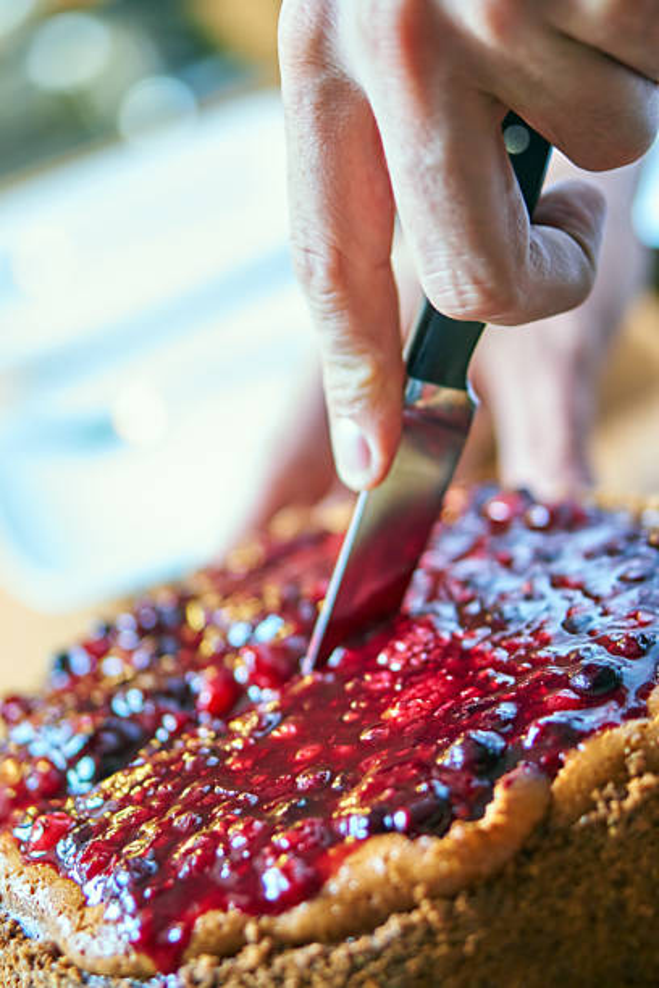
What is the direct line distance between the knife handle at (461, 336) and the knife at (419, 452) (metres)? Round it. Estimated: 0.04 m.
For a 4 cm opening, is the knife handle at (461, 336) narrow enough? yes
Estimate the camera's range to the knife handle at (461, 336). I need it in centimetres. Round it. Around 43 cm.
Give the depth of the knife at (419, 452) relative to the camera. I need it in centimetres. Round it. That's 45 cm.
